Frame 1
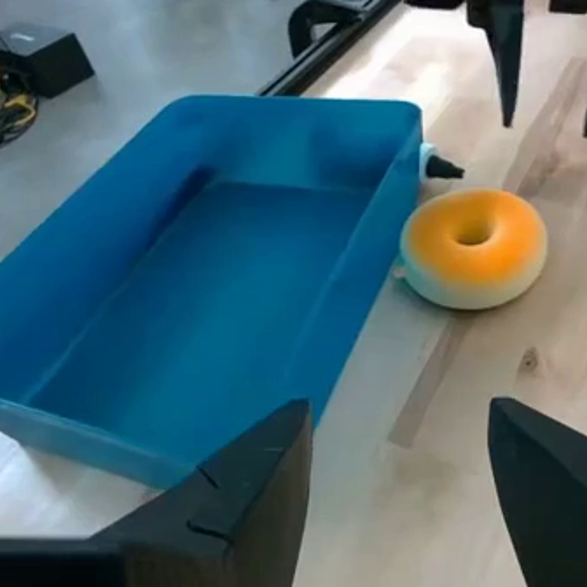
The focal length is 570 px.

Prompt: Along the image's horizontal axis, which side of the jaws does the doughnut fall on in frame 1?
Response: right

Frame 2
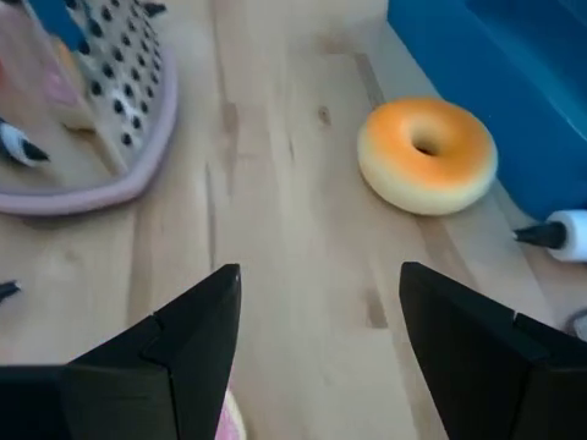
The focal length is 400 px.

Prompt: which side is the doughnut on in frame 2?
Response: right

